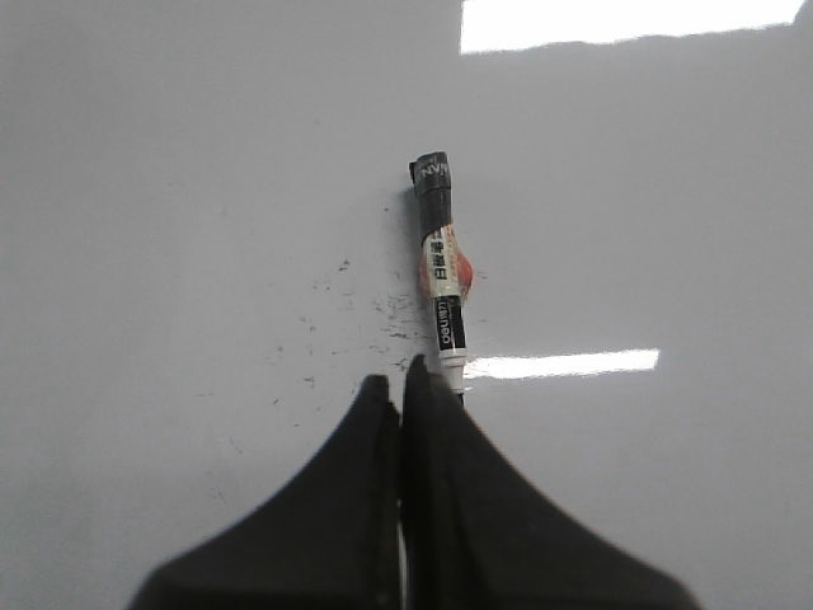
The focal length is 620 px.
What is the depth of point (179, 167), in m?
0.368
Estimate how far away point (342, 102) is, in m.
0.377
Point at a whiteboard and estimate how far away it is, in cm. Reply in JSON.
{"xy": [191, 191], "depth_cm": 36.5}
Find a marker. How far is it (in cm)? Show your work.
Position in the image: (441, 267)
Endpoints: (420, 280), (473, 274)
Size in pixels = √((473 - 420)² + (280 - 274)²) = 53 px
True size ≈ 2.9 cm
Distance = focal length · true size / size in pixels = 620 · 2.9 / 53 = 33.9 cm
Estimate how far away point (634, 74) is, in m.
0.379
